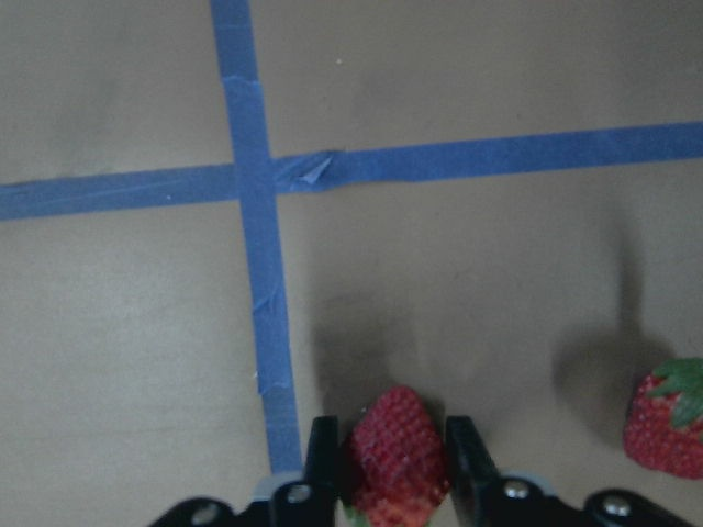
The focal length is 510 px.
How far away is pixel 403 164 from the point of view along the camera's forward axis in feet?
0.463

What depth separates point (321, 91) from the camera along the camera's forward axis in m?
0.137

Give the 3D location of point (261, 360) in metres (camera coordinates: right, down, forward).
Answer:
(-0.027, 0.028, 0.152)

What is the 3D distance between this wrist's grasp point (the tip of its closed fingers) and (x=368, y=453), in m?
0.029

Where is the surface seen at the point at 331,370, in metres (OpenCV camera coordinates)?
(-0.007, 0.032, 0.153)

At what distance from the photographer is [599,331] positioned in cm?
15.3

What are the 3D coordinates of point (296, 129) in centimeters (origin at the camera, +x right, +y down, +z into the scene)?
(-1.6, -3.7, 13.9)

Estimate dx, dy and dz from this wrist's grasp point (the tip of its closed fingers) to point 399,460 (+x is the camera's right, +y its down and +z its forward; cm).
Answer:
(0.0, -0.8, -3.0)

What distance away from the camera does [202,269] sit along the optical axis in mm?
146

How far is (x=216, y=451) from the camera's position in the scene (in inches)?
6.21

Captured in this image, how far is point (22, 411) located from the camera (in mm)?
153

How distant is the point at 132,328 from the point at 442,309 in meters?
0.091

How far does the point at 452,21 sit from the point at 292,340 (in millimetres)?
99

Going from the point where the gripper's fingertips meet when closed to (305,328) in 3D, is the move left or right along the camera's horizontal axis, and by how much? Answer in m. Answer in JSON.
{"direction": "left", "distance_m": 0.026}

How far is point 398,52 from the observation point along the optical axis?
0.135 metres

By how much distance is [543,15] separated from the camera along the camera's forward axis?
13.4 cm

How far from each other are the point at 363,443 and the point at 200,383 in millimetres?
52

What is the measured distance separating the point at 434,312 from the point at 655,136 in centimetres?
7.9

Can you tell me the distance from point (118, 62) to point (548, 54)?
0.114m

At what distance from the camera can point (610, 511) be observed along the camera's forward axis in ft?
0.337

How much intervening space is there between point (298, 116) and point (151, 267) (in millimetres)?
60
